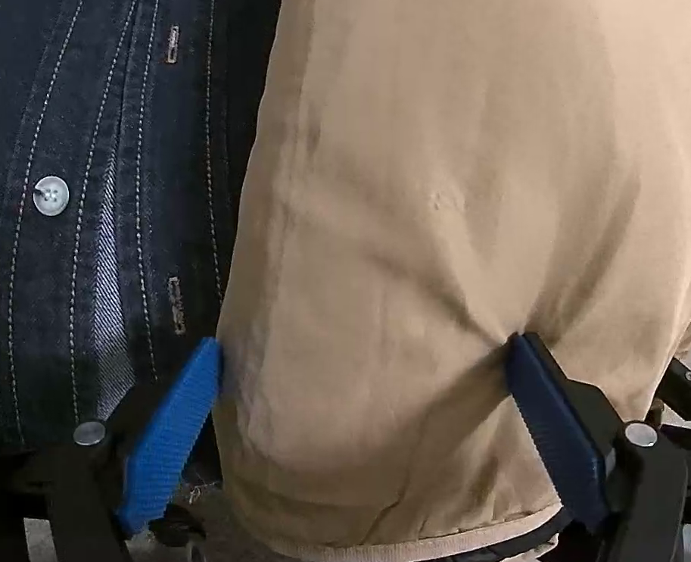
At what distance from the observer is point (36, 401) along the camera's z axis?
12.8 cm

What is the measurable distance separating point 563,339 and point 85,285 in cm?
14.7

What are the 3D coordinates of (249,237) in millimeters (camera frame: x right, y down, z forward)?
(-24, -11, 116)

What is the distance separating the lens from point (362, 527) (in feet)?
0.395

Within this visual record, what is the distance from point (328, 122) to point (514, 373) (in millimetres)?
77

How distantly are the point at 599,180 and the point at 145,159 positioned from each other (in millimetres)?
143

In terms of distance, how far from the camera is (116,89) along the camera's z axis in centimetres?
14.3

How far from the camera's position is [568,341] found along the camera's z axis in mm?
122

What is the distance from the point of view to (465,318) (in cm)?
11.0

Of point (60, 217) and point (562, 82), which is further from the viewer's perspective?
point (60, 217)

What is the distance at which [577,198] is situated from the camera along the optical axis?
11.3cm

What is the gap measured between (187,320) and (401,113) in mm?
95

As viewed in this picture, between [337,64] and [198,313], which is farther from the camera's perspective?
[198,313]

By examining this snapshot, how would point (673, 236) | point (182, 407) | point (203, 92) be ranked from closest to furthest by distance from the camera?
point (182, 407) → point (673, 236) → point (203, 92)

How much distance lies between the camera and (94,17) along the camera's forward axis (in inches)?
5.50

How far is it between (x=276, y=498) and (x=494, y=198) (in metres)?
0.100

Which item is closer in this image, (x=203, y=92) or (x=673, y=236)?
(x=673, y=236)

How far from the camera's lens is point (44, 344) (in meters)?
0.129

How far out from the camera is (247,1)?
166 mm

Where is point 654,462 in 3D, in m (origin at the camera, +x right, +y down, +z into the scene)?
(0.052, 0.034, 0.064)

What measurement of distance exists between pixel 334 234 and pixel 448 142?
0.034 metres

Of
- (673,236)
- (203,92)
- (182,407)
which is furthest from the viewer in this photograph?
(203,92)

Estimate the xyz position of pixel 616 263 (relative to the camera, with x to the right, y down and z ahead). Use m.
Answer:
(0.077, -0.003, 0.118)
